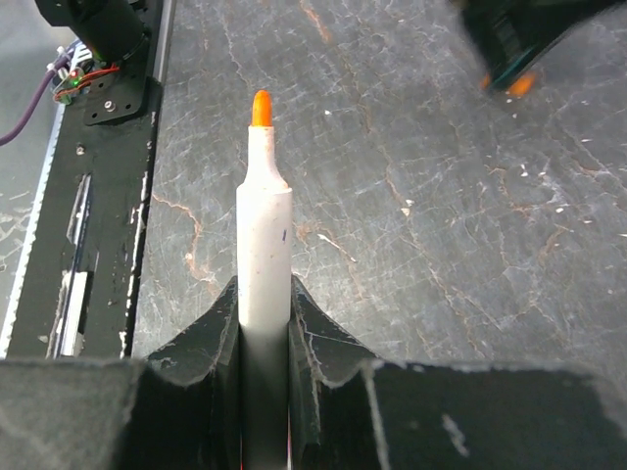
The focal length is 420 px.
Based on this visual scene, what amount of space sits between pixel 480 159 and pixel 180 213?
230 millimetres

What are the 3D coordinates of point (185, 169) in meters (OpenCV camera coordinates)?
(-0.112, -0.057, 0.361)

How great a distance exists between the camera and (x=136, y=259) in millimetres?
336

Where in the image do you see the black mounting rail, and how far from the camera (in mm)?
(102,206), 365 mm

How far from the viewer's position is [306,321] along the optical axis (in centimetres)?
9.9

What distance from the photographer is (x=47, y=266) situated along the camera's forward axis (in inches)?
13.78

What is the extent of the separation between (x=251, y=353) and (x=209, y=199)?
0.260 m

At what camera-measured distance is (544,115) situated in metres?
0.305

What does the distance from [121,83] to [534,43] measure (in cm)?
36.0

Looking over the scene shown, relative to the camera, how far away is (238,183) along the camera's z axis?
34.2 cm

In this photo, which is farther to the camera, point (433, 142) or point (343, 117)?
point (343, 117)

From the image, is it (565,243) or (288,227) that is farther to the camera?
(565,243)

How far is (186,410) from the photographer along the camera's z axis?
4.6 cm

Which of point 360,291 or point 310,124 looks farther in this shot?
point 310,124

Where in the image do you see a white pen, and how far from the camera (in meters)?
(264, 235), 0.093 meters

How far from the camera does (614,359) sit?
0.785ft

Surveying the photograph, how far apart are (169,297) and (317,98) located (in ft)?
0.664

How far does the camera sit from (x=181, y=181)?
35.6 centimetres

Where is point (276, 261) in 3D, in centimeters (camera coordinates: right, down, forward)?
(-0.8, 0.6, 9.5)
